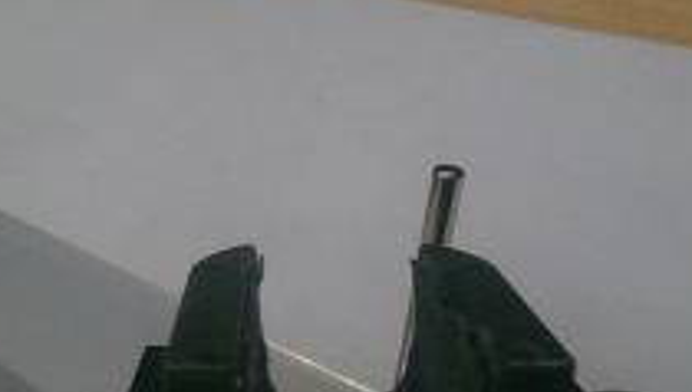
depth to the spot at (x=525, y=245): 0.200 metres
depth to the spot at (x=413, y=113): 0.245 metres
depth to the spot at (x=670, y=192): 0.204 metres
depth to the spot at (x=390, y=304): 0.194 metres
depth to the spot at (x=288, y=103): 0.261 metres
depth to the spot at (x=258, y=103): 0.264 metres
the spot at (x=258, y=103) to the spot at (x=413, y=113) dist: 0.058 metres
